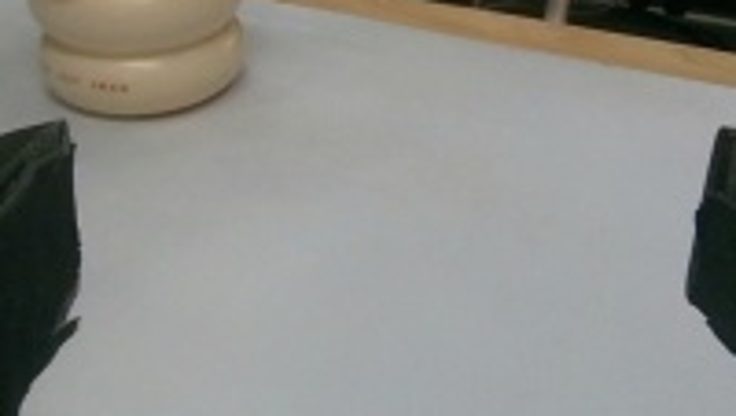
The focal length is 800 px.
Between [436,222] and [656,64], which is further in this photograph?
[656,64]

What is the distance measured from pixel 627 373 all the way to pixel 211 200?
0.163m

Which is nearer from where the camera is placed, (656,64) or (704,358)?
(704,358)

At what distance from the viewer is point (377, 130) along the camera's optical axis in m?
0.368

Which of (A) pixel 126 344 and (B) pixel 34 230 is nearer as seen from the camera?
(B) pixel 34 230

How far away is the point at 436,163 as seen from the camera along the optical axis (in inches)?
13.71

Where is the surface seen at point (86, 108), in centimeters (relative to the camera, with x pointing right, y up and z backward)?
(-13.2, 4.6, -36.4)

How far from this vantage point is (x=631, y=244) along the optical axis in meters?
0.307

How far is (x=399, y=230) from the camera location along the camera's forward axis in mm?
308

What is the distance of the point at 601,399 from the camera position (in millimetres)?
245

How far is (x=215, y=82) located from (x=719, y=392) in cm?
24.3

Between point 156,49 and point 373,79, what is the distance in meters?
0.118

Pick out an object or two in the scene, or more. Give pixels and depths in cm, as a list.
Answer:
- cream holder (130, 20): 33.4 cm
- sheet (406, 296): 27.7 cm

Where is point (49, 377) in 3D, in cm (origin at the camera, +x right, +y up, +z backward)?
(-9.6, -5.1, -24.0)

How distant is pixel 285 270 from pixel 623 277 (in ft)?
0.388

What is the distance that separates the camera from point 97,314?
10.34 inches

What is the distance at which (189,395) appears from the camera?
23.8 cm

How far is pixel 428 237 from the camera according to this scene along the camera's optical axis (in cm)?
30.4
